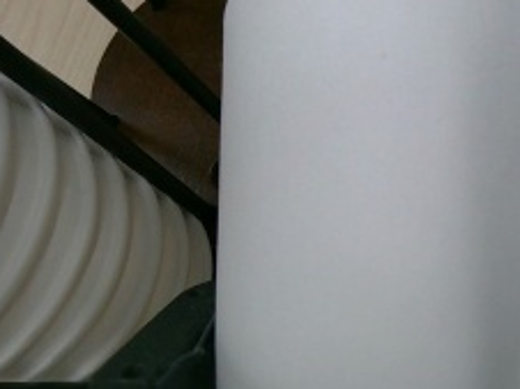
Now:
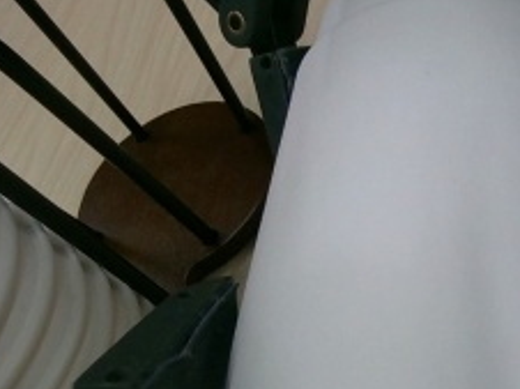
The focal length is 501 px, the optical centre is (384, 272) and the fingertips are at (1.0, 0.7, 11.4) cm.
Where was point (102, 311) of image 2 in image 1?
[116, 207]
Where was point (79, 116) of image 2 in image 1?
out of view
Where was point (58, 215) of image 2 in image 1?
[64, 92]
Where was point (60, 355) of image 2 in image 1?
[72, 256]
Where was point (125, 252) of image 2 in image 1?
[142, 140]
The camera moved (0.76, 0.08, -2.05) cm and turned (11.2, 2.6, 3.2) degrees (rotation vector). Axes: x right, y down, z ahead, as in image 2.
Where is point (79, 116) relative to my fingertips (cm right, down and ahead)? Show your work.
Same point in image 1: out of view, so can't triangulate
Depth by eye ~ 15.6 cm
Right of the camera = (x - centre x) * depth / focal length = (79 - 384) * 15.6 / 501 = -9.5 cm
Down from the camera = (y - centre y) * depth / focal length = (116 - 272) * 15.6 / 501 = -4.9 cm
Offset = (right, down, depth) - fingertips = (-9.5, -4.9, 15.6) - (1.0, 0.7, 11.4) = (-10.5, -5.6, 4.2) cm
Between the fingers? no
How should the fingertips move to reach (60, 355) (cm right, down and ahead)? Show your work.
Same point in image 1: (72, 256)
Lens distortion: small
Without the rotation = (72, 256) rotated by (-11.2, -2.6, -3.2) degrees = (36, 375)
Shift in x = 36 - 60 = -24 px
Pixels from centre = 36 - 384 = -348 px
Depth = (focal length * move right - pixels from centre * move ahead) / shift = (501 * 0.76 - (-348) * (-2.05)) / (-24) = (380.76 - 713.4) / (-24) = -332.64 / (-24) = 13.9 cm
Right of the camera = (x - centre x) * depth / focal length = (60 - 384) * 13.9 / 501 = -9.0 cm
Down from the camera = (y - centre y) * depth / focal length = (355 - 272) * 13.9 / 501 = 2.3 cm
Offset = (right, down, depth) - fingertips = (-9.0, 2.3, 13.9) - (1.0, 0.7, 11.4) = (-10.0, 1.6, 2.5) cm
Between the fingers? no
